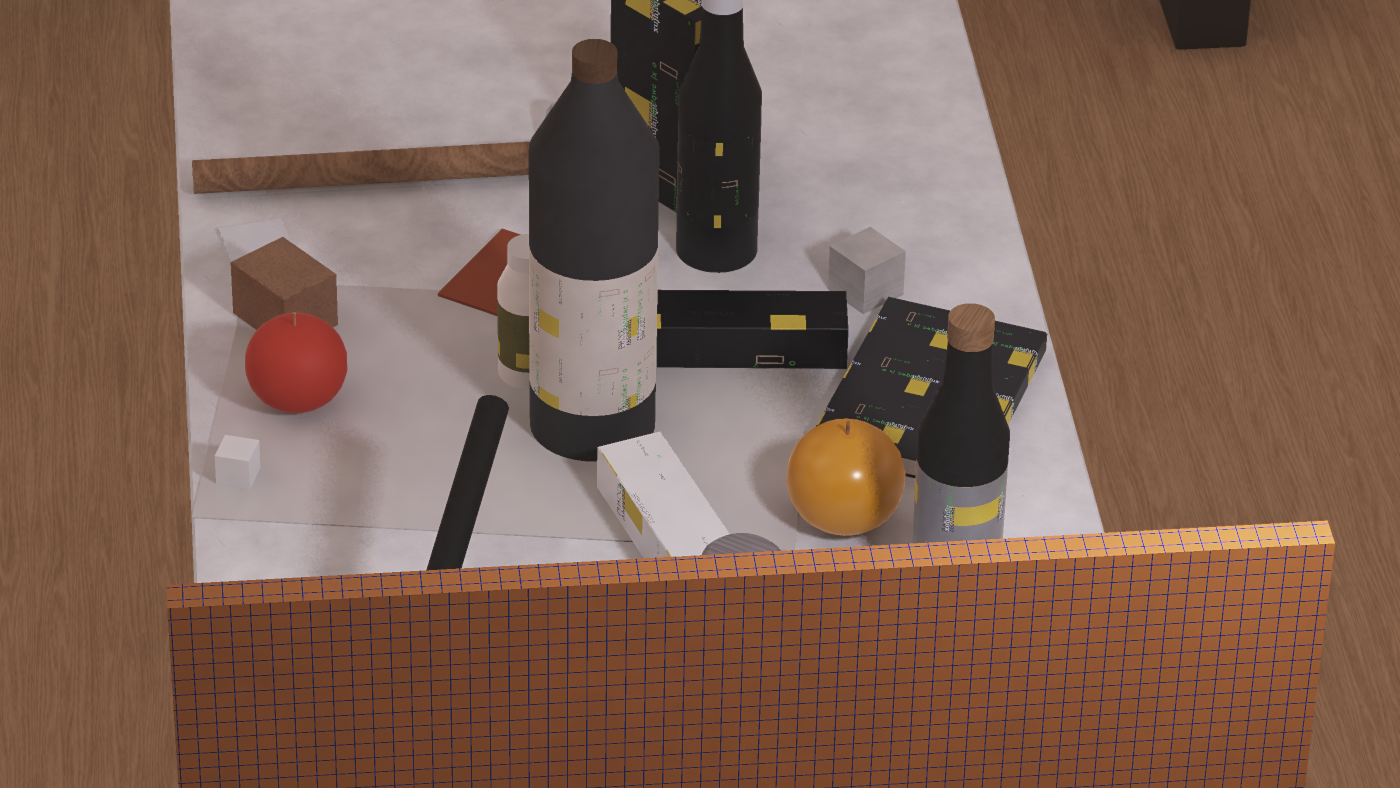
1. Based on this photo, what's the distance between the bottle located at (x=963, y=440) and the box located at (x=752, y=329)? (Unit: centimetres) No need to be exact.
32
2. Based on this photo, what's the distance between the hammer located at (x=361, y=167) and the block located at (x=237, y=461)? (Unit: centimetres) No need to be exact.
37
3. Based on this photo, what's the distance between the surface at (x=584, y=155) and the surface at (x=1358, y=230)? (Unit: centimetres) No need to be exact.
180
